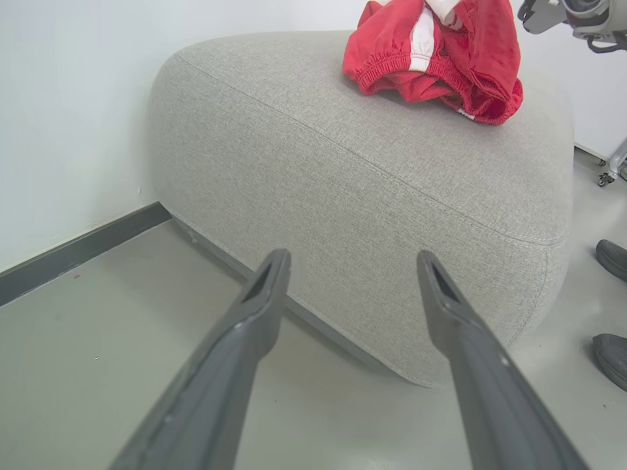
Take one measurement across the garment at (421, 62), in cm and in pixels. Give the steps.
Actual span ≈ 19.6 cm
Edge pixels: (343, 62), (519, 62)
Apparent span = 519 - 343 = 176 px
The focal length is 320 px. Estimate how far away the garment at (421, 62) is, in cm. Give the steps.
Depth = focal length · actual span / apparent span = 320 · 19.6 / 176 = 35.6 cm
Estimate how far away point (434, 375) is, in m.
0.374
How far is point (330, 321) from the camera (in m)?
0.410
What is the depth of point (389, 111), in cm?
34.6
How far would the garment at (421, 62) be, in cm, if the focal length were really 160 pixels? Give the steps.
Depth = focal length · actual span / apparent span = 160 · 19.6 / 176 = 17.8 cm
